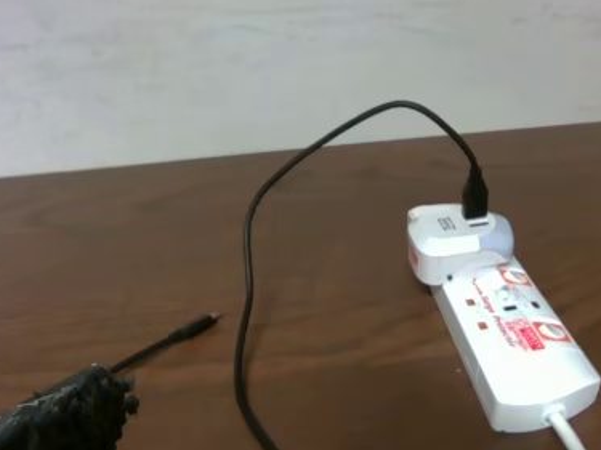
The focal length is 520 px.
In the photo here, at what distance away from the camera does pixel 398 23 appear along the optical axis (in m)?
0.552

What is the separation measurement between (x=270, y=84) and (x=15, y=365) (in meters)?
0.362

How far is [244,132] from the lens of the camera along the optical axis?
60.7 centimetres

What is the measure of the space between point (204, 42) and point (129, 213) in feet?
0.630

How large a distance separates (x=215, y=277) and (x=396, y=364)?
6.65 inches

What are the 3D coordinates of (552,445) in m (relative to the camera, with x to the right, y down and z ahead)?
(0.129, 0.114, 0.252)

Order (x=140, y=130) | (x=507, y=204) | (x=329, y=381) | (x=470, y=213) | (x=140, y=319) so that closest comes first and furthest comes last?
(x=329, y=381) → (x=470, y=213) → (x=140, y=319) → (x=507, y=204) → (x=140, y=130)

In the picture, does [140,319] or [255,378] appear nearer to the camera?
[255,378]

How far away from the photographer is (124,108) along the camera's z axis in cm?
58.6

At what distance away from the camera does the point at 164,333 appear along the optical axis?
37.2 centimetres

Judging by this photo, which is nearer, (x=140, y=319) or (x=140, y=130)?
(x=140, y=319)

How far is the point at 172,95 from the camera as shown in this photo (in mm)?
582

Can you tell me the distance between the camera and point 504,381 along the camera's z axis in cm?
26.3

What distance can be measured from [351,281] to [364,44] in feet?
0.962

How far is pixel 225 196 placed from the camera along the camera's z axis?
0.540 meters

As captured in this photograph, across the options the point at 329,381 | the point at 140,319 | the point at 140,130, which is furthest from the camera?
the point at 140,130

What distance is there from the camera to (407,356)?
1.056ft

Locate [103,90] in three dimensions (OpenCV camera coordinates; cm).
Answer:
(-20.4, -14.2, 57.6)

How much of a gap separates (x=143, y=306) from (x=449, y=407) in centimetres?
23.3

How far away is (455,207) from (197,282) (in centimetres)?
20.6

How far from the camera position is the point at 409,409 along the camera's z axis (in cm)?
28.7

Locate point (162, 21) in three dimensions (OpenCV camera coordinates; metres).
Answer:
(-0.136, -0.205, 0.543)

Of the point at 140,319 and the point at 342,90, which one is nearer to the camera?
the point at 140,319
